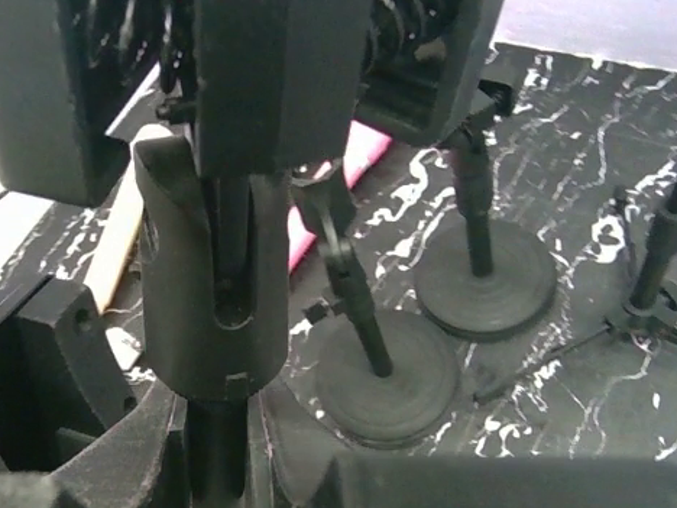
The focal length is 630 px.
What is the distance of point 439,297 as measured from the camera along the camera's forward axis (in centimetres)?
52.9

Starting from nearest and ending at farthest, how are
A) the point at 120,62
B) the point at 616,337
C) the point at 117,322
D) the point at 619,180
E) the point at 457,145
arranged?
the point at 120,62, the point at 457,145, the point at 616,337, the point at 619,180, the point at 117,322

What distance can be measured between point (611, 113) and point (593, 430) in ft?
0.950

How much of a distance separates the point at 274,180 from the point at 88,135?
26 mm

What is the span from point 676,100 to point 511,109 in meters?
0.307

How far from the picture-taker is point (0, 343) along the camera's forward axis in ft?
0.485

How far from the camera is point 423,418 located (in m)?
0.480

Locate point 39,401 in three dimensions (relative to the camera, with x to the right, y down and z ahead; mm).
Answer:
(-85, 42, 165)

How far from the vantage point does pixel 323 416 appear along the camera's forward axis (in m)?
0.513

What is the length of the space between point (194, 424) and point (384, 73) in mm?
63

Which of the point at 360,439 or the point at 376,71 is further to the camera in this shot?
the point at 360,439

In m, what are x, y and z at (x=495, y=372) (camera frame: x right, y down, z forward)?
(0.118, 0.092, 0.503)

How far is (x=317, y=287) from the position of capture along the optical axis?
0.580 m

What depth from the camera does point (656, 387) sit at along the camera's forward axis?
0.474 meters

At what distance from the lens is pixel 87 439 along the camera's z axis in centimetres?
16.7

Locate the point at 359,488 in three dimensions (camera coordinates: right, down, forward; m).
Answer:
(0.001, 0.014, 0.037)

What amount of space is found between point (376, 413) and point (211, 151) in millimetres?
439

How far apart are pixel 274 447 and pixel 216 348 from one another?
1.8 cm

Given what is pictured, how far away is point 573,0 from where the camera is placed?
61.5cm

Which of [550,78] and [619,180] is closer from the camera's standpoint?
[619,180]

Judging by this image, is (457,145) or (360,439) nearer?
(457,145)

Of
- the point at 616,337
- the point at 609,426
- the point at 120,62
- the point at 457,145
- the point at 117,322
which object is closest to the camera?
the point at 120,62

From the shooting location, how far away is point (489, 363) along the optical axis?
508 millimetres
